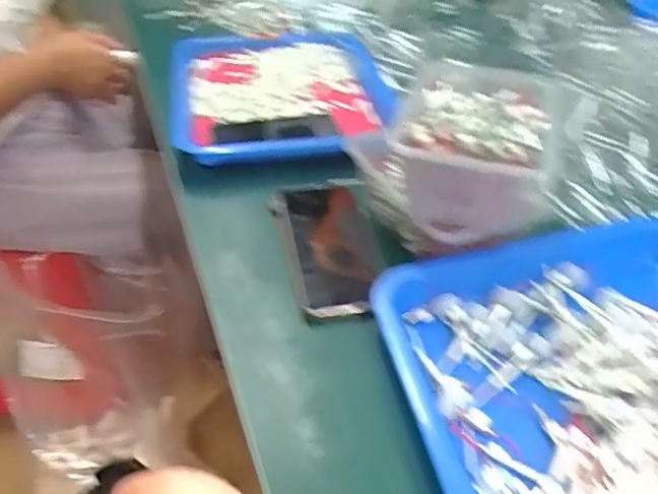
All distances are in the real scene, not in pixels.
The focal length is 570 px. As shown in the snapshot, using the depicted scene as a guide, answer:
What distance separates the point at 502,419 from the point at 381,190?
21.9cm

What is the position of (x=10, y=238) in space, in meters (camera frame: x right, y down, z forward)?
(-0.464, -0.013, 0.831)

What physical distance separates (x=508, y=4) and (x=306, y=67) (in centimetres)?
41.4

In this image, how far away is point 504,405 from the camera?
377 mm

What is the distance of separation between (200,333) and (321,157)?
52.0 centimetres

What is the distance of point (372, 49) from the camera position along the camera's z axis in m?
0.78

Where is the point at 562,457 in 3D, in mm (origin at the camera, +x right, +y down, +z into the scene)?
(136, 123, 333)

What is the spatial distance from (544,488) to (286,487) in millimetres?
154

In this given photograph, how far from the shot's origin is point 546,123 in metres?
0.46

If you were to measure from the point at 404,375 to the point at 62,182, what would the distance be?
63.3 cm

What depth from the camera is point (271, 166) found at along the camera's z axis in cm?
61.0

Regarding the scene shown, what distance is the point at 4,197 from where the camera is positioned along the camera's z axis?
817 millimetres

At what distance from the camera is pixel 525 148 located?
0.42 meters

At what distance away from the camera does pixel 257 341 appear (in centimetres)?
43.3

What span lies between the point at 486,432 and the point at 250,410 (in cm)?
15.5

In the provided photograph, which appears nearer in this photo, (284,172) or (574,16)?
(284,172)

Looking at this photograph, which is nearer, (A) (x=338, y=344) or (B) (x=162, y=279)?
(A) (x=338, y=344)

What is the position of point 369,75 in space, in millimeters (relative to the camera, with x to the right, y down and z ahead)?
(56, -241, 802)

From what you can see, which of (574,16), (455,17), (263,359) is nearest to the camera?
(263,359)

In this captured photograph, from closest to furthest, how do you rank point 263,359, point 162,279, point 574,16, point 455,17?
point 263,359
point 162,279
point 574,16
point 455,17

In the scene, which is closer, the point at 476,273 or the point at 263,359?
the point at 263,359

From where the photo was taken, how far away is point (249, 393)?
15.46 inches

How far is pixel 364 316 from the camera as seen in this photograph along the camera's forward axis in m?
0.45
